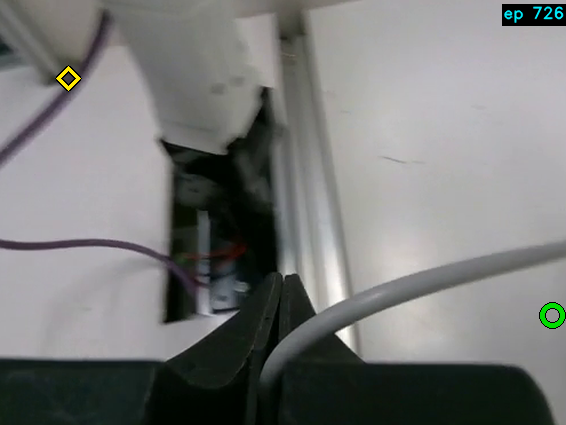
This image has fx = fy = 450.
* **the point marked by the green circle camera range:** 33.5 cm
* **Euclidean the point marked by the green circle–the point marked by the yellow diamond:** 63.6 cm
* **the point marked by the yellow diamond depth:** 62.5 cm
